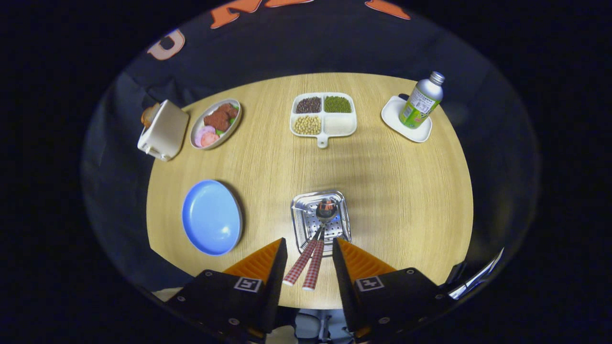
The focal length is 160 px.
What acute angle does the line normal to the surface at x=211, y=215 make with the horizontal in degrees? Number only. 87
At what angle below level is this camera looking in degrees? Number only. 71
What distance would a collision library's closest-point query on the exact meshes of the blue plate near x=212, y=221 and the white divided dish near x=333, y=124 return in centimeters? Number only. 20.8
